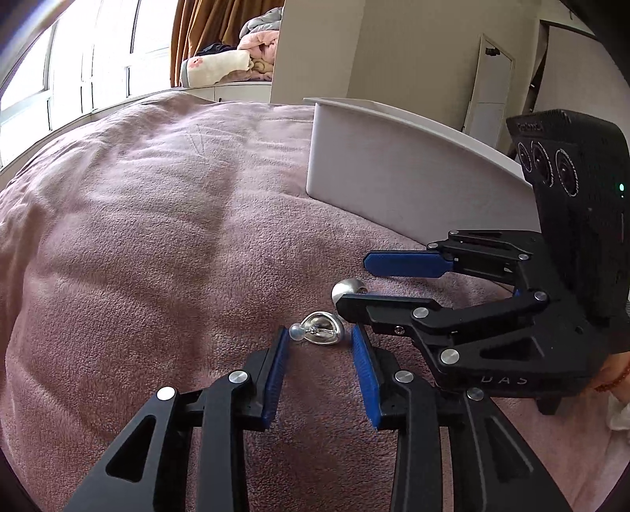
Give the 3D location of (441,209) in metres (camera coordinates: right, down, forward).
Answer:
(0.100, -0.051, 0.173)

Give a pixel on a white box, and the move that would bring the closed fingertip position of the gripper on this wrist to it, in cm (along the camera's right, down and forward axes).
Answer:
(394, 170), offset (6.0, -11.5, 4.2)

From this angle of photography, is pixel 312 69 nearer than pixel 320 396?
No

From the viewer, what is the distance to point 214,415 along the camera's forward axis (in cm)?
5.8

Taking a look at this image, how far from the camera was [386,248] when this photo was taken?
0.18 meters

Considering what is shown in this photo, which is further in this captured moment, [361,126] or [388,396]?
[361,126]

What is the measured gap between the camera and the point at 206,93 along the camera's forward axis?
108.2 centimetres

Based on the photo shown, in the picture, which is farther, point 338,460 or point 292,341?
point 292,341

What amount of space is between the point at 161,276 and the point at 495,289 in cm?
25.5

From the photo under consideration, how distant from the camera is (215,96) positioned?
1.11 m

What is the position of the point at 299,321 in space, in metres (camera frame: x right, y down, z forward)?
(-0.010, 0.026, 0.127)

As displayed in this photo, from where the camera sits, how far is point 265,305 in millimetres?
129

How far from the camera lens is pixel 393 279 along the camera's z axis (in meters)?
0.16

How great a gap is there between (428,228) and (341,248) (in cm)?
8.4

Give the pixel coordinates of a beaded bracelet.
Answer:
(614, 383)

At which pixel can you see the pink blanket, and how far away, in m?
[157,236], 0.132 m

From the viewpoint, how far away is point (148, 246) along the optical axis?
124 mm

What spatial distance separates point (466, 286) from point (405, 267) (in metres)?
0.07

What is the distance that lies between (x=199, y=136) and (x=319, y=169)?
0.20 meters

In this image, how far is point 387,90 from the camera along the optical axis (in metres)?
1.02
